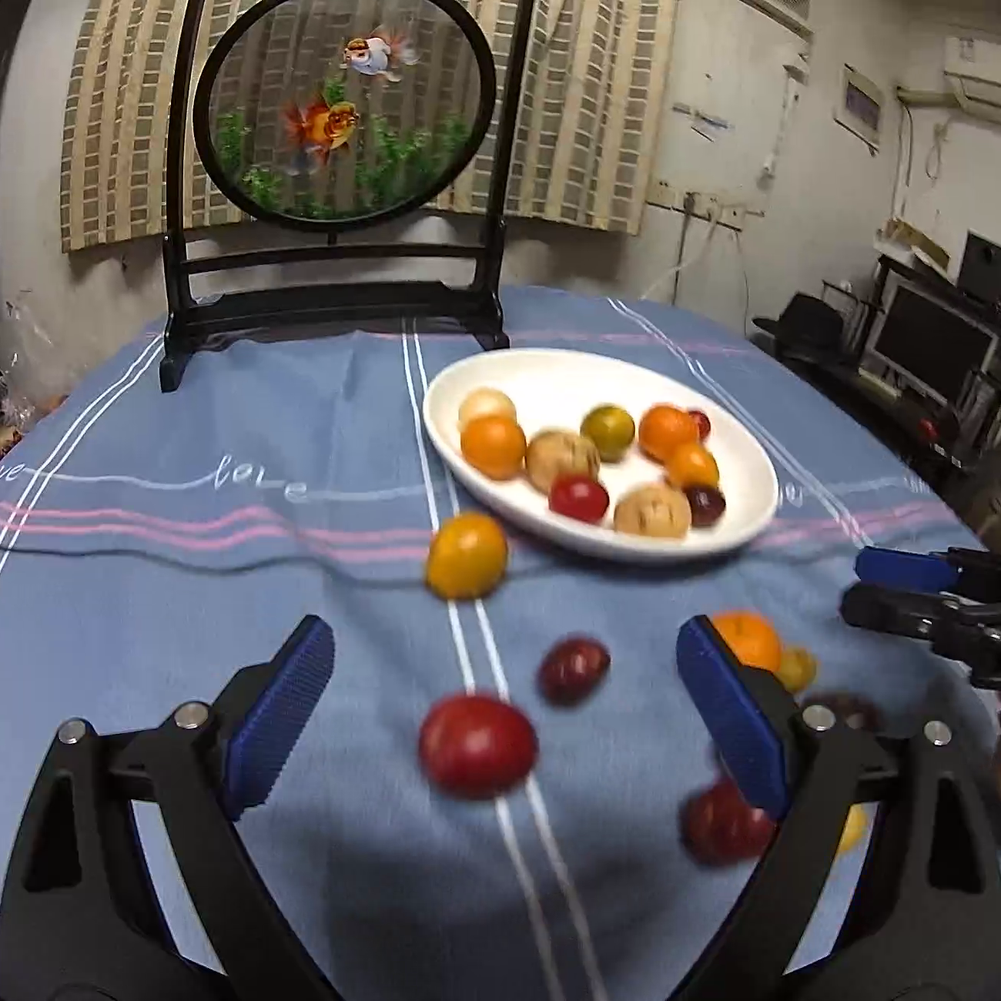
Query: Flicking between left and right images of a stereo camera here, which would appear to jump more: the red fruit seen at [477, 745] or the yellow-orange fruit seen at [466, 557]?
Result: the red fruit
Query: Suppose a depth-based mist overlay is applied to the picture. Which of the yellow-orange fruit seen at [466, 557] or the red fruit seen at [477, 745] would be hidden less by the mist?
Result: the red fruit
